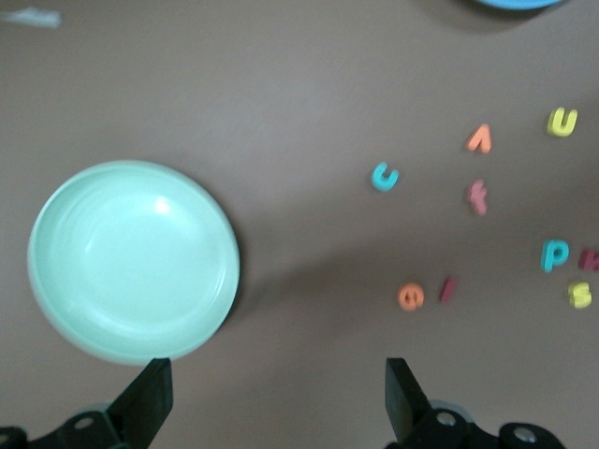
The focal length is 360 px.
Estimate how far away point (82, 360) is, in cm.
38.3
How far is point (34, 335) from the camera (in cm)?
37.7
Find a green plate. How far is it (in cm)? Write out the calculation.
Position in the image: (134, 254)
Edge pixels: (39, 215), (229, 310)
Size in the image = √((229 − 39)² + (310 − 215)²) = 212 px
True size ≈ 19.8 cm
Distance from the camera = focal length × true size / size in the image = 360 × 19.8 / 212 = 33.6 cm
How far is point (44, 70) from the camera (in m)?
0.336
